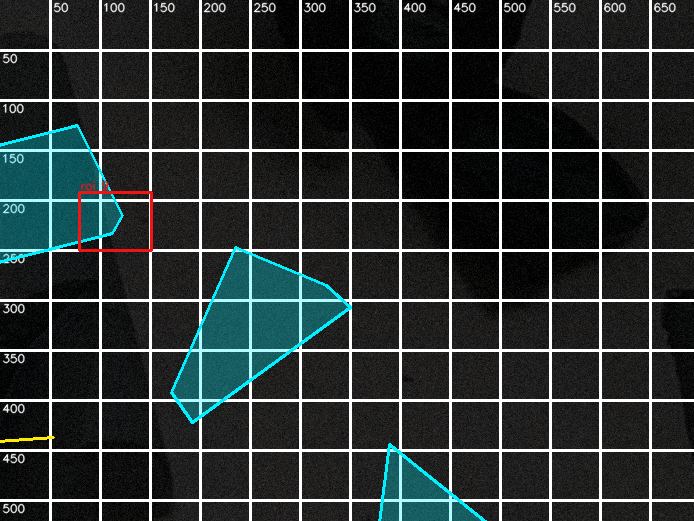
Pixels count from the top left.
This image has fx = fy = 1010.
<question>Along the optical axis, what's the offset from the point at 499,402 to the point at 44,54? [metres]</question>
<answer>0.064 m farther.</answer>
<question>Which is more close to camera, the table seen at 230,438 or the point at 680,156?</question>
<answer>The table seen at 230,438 is nearer.</answer>
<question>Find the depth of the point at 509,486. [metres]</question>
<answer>0.183 m.</answer>
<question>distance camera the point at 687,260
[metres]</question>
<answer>Close to 0.222 m.</answer>
